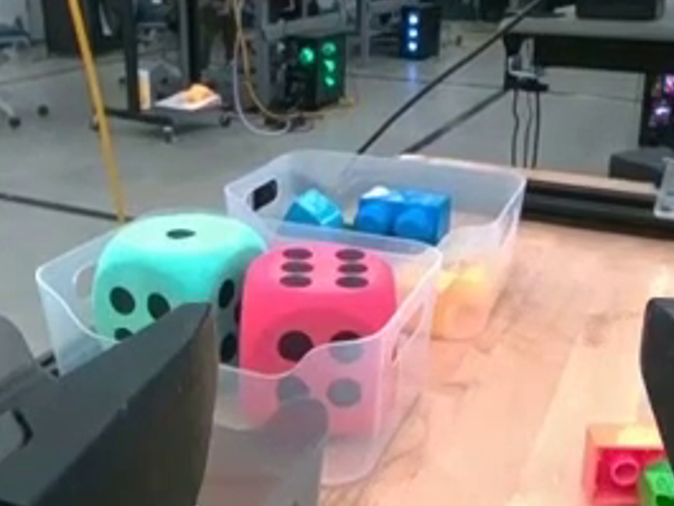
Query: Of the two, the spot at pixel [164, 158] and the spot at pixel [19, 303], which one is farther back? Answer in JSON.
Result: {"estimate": "spot at pixel [164, 158]"}
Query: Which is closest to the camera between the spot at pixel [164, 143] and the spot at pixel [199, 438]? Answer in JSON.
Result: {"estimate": "spot at pixel [199, 438]"}
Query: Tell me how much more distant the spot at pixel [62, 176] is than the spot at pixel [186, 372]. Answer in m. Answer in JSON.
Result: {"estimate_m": 3.37}
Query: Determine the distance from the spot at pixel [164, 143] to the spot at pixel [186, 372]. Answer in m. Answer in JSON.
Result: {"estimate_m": 3.99}
